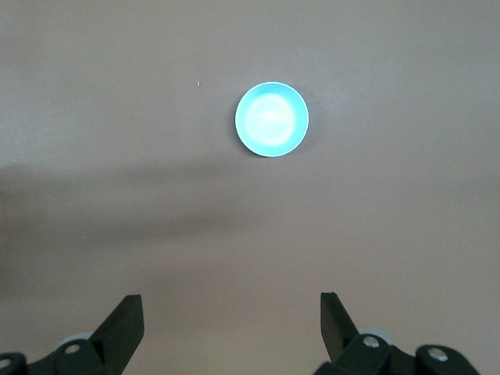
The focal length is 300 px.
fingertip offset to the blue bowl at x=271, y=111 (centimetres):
4.8 to the right, then 15.1 up, then 37.7 forward
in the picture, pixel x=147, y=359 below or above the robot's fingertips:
below
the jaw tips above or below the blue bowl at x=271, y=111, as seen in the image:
below
